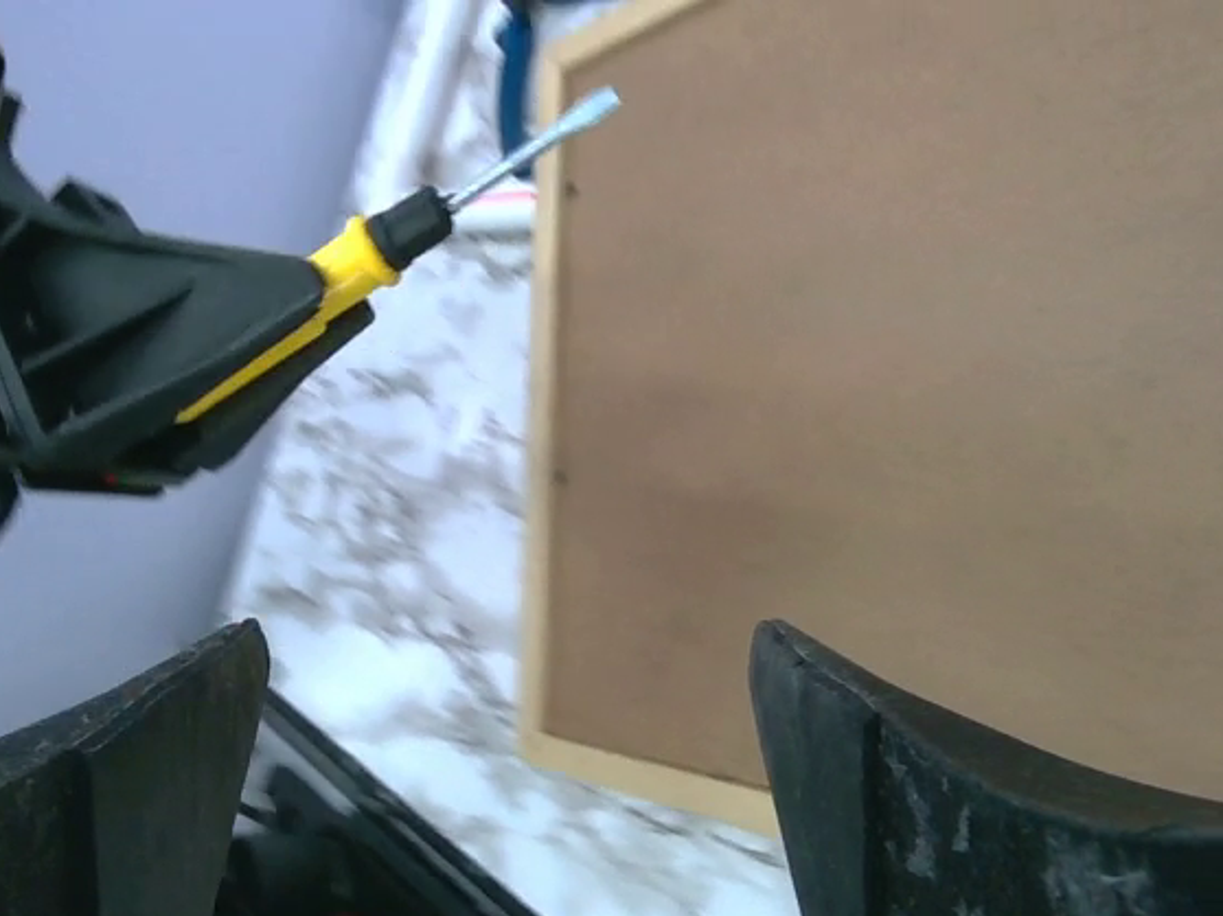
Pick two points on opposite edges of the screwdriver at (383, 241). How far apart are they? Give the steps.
True size ≈ 1.5 cm
Edges: (365, 218), (404, 268)
Size in pixels = sqrt((404 - 365)^2 + (268 - 218)^2) = 63 px
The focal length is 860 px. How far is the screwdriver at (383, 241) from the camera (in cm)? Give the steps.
Depth = focal length * true size / size in pixels = 860 * 1.5 / 63 = 20.5 cm
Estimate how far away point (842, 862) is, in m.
0.107
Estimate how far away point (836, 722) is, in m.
0.108
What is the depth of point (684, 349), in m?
0.343
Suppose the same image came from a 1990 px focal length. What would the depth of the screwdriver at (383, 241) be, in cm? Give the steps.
Depth = focal length * true size / size in pixels = 1990 * 1.5 / 63 = 47.4 cm
